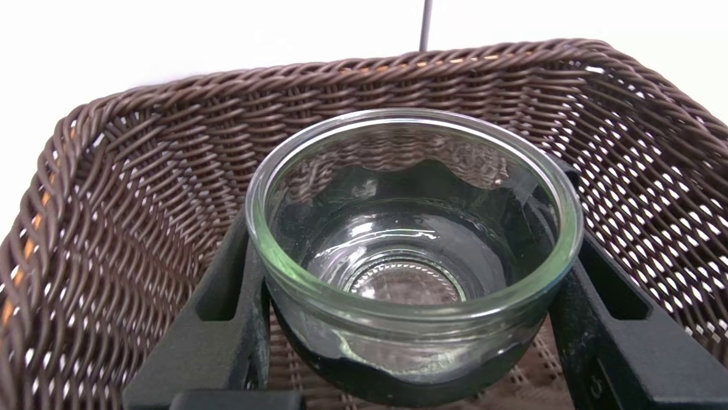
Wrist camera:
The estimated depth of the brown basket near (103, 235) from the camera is 0.170 metres.
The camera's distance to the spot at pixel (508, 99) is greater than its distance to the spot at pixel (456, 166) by 0.108 metres.
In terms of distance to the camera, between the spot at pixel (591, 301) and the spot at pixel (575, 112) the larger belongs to the spot at pixel (575, 112).
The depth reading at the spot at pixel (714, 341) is 0.167 metres.
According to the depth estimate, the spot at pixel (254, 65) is 0.205 metres from the camera.
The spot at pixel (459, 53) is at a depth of 0.215 metres.
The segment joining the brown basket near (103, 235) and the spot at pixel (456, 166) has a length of 0.150 metres.
